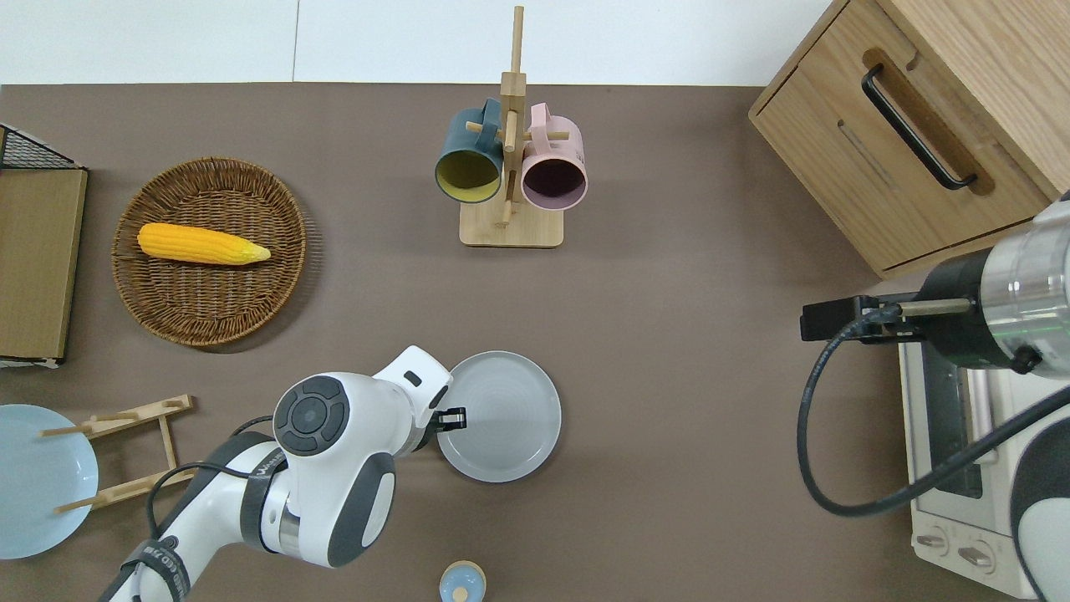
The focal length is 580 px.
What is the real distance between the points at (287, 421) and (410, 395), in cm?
15.5
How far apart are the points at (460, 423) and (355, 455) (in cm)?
23.9
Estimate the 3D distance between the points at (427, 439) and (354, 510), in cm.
18.6
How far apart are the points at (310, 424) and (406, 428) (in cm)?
12.8
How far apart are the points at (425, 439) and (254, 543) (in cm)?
21.4
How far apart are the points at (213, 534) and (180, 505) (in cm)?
4.0
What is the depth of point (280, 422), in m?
0.50
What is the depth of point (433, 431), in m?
0.71
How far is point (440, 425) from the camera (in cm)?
72.7
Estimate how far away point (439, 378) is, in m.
0.65
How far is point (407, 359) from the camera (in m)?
0.66
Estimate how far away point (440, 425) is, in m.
0.73
